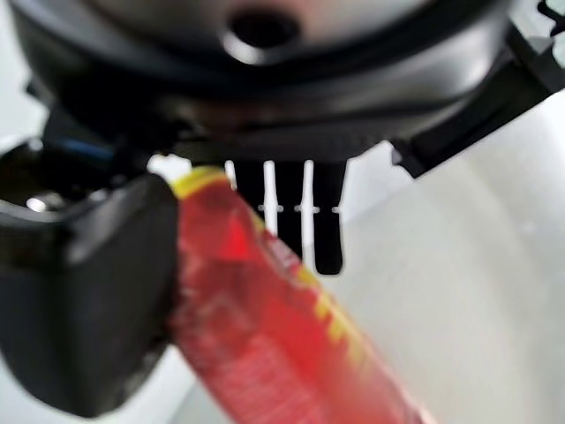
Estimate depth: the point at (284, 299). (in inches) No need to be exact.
around 4 inches

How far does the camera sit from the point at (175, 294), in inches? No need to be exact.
around 4 inches

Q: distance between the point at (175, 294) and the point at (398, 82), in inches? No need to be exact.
around 4 inches

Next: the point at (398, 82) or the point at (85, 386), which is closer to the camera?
the point at (398, 82)

